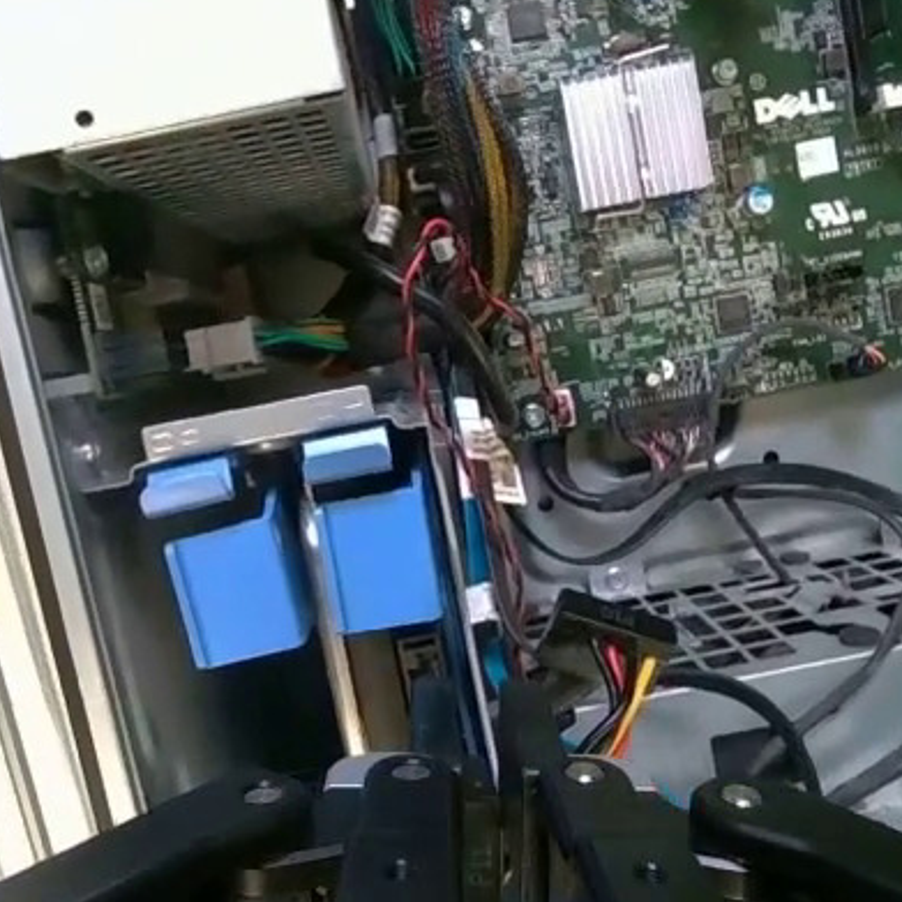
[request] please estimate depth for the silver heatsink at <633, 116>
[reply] 11.6 inches
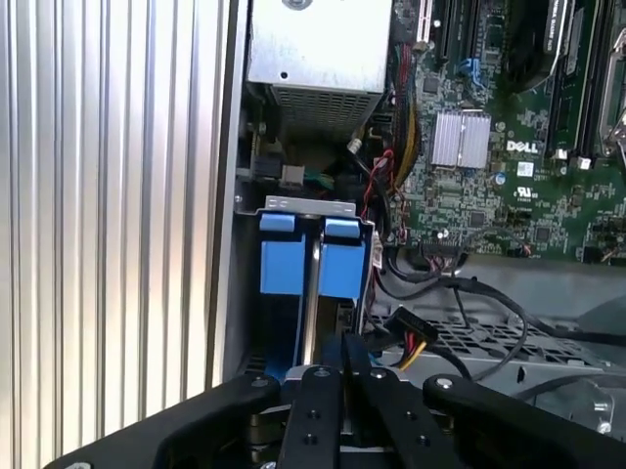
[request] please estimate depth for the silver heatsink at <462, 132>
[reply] 12.4 inches
